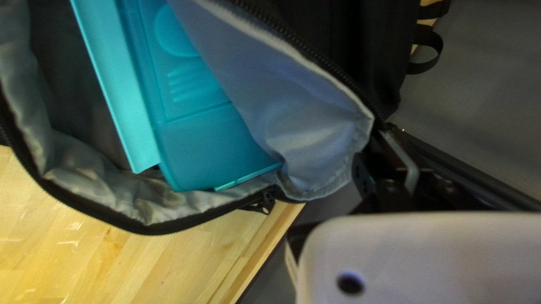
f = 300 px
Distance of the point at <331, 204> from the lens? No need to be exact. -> around 26 inches
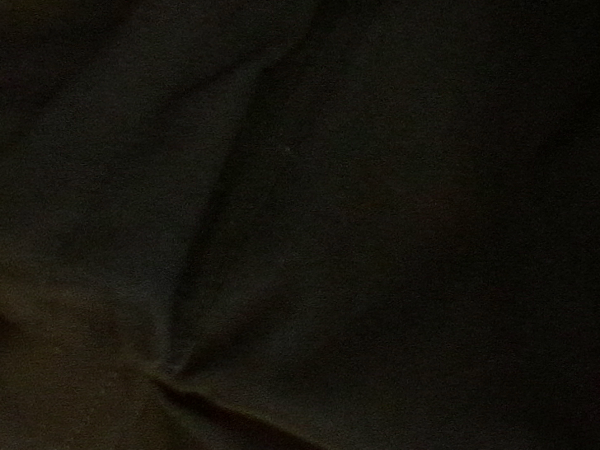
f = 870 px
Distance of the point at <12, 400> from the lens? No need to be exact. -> around 11 inches
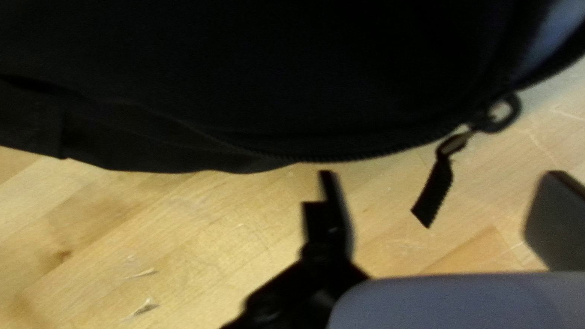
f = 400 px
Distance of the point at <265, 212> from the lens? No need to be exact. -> around 9 inches
